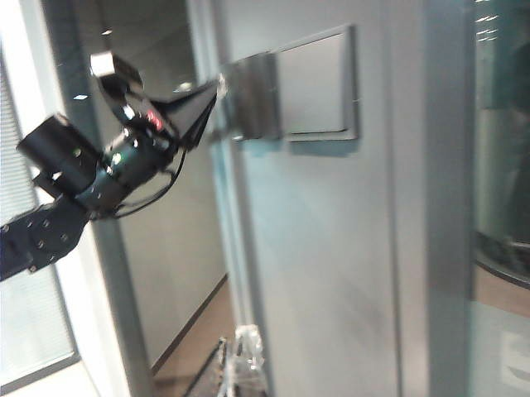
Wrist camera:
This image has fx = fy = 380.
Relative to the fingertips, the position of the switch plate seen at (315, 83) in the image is higher.
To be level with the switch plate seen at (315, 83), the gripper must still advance 0.251 m.
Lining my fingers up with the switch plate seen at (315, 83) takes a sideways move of 0.041 m right.
